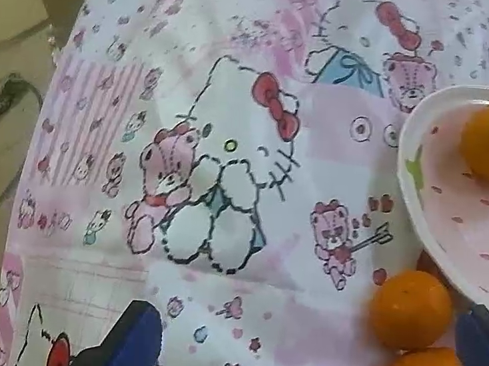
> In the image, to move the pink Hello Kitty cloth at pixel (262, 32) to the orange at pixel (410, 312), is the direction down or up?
down
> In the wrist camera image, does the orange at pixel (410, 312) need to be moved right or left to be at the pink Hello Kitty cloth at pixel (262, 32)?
left
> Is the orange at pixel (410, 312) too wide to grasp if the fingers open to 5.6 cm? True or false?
false
